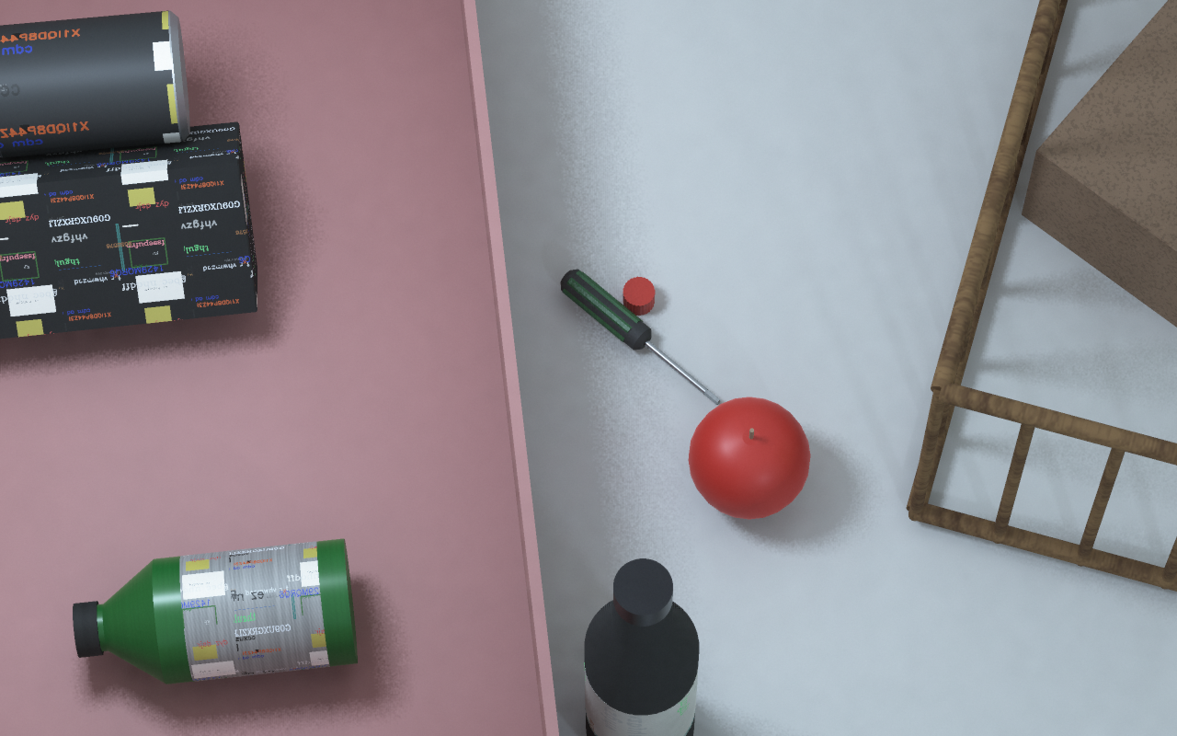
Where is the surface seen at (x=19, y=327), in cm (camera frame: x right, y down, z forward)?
(-32.2, -2.3, 213.5)

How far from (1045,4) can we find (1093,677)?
0.38m

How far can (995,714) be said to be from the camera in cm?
209.3

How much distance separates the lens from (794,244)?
2206 mm

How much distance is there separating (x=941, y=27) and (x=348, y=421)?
433mm

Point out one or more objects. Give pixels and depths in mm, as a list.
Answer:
- cap (638,295): 2178 mm

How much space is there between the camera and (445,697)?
82.50 inches

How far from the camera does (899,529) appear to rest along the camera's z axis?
213.6cm

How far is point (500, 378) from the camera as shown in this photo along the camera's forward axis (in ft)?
7.12

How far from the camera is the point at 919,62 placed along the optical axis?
225.2cm

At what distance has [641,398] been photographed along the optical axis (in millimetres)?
2168

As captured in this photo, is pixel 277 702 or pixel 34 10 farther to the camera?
pixel 34 10

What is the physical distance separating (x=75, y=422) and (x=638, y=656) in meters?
0.41

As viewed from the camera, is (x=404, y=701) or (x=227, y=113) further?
(x=227, y=113)

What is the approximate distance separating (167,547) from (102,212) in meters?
0.19

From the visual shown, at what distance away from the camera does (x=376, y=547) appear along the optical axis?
2.13m

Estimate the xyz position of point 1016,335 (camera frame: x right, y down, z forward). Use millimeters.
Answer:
(248, -19, 2182)
